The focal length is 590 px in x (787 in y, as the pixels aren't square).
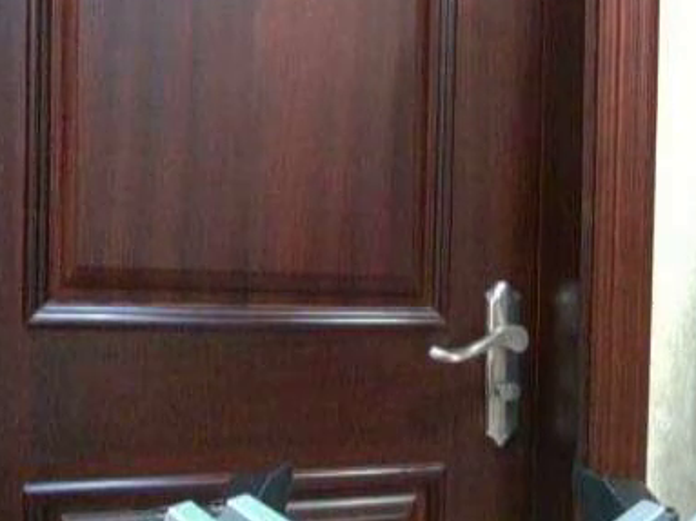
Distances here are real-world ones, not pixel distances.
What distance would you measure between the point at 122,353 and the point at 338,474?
25.0cm

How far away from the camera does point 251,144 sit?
66.2 centimetres

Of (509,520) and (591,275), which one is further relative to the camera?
(509,520)

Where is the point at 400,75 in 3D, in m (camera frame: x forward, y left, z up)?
(0.685, -0.062, 0.160)

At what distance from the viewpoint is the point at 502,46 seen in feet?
2.29

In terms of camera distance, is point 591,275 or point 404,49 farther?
point 404,49

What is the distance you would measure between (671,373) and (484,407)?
21.0 cm

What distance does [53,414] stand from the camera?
0.63m

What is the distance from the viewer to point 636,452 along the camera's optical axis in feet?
1.95

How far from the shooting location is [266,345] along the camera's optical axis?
66.2cm

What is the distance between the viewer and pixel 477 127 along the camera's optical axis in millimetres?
695

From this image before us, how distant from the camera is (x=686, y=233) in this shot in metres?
0.63

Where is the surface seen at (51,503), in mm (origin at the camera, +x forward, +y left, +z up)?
(631, 300, -186)

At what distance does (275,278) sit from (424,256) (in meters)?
0.17

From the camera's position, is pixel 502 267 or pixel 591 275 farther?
pixel 502 267

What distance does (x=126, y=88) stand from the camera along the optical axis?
0.65 meters

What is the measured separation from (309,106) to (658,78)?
1.271 feet

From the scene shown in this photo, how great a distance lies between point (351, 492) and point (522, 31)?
0.45 metres

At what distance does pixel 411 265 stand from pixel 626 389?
0.832ft

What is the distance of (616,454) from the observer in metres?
0.59

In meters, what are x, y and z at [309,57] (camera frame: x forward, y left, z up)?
(0.671, 0.040, 0.170)
